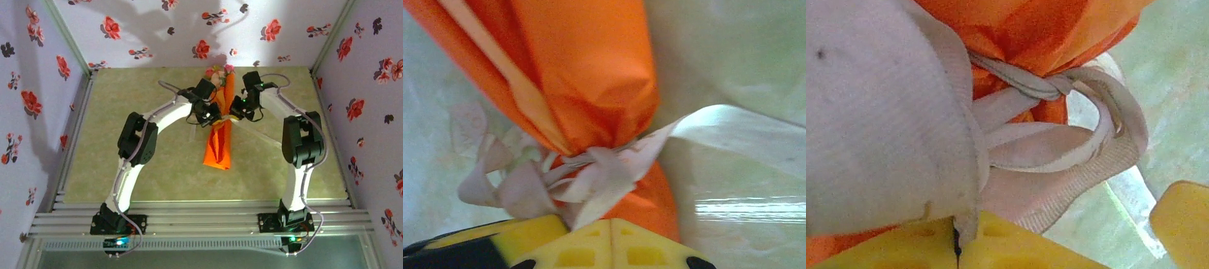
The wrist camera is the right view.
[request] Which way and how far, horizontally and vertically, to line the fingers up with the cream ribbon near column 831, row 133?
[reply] 0.7 inches to the left, 1.5 inches up
